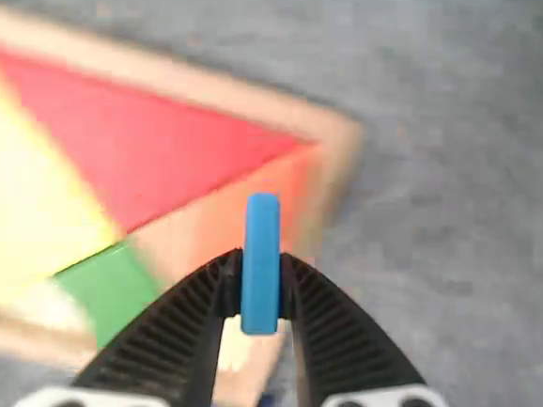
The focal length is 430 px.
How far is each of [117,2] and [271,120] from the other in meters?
0.058

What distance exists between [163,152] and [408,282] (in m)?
0.100

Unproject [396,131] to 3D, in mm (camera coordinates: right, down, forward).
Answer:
(42, -24, 141)

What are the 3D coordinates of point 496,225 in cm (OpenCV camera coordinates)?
(8.0, 0.8, 15.3)

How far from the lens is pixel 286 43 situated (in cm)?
13.1

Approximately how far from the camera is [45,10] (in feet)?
0.417

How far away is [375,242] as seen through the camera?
0.510ft

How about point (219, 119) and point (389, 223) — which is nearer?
point (219, 119)

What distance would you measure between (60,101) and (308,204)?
82mm

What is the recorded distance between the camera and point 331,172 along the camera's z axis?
13.7 cm

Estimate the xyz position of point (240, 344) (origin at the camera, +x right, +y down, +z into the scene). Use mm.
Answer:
(-12, 55, 168)

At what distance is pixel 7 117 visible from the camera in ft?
0.422

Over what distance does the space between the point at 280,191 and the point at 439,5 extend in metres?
0.074

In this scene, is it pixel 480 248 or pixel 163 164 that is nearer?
pixel 163 164

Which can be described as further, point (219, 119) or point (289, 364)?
point (289, 364)

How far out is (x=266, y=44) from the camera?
0.131 metres

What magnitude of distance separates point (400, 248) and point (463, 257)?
24mm

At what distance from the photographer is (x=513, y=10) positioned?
0.128m

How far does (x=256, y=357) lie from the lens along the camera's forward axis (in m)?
0.165

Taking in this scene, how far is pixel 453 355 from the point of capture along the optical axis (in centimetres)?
17.3

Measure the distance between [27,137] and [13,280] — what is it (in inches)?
2.10
